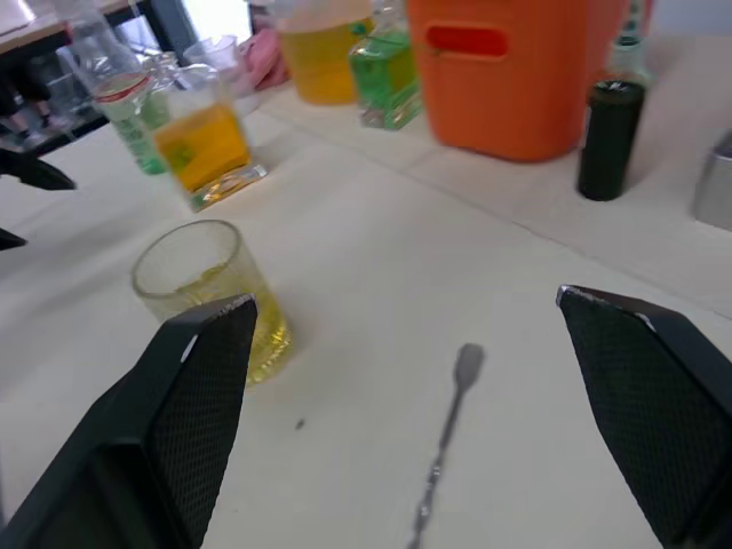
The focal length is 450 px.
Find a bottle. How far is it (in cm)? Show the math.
Location: (382, 60)
Opposite edges: (375, 26), (395, 128)
Apparent size = sqrt((395 - 375)^2 + (128 - 26)^2) = 104 px
Physical size: about 10.9 cm
Depth = focal length * physical size / apparent size = 450 * 10.9 / 104 = 47.2 cm
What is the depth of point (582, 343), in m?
0.093
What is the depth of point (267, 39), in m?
0.669
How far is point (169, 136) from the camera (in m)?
0.432
